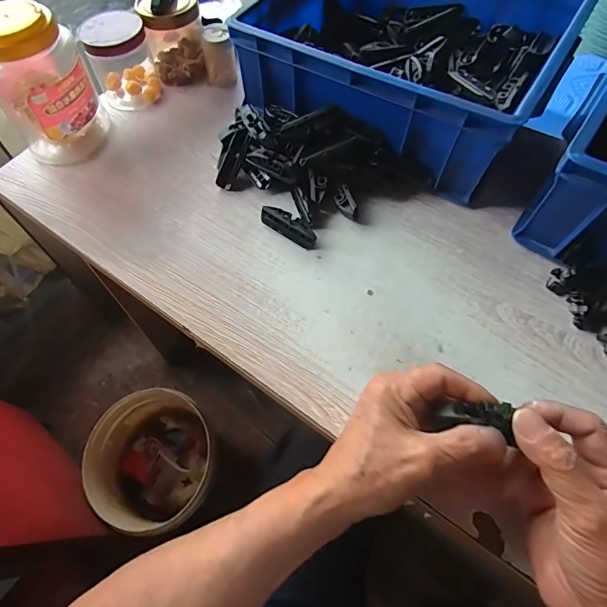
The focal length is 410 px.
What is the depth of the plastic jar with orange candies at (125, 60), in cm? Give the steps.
Opposite edges: (104, 12), (137, 110)
Real size: about 14.9 cm
Size in the image = sqrt((137 - 104)^2 + (110 - 12)^2) = 103 px
Distance = focal length * real size / size in the image = 410 * 14.9 / 103 = 59.3 cm
